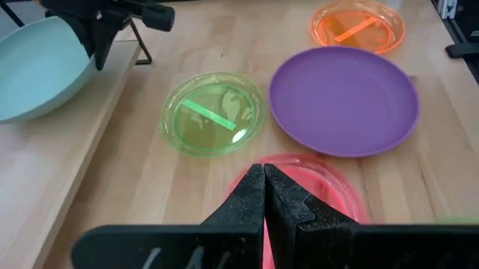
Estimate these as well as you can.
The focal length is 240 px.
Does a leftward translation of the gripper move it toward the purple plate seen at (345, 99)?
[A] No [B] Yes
[A] No
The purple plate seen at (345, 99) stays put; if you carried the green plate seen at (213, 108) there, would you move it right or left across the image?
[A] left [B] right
[B] right
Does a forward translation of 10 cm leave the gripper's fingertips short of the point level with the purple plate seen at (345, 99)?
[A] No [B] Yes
[B] Yes
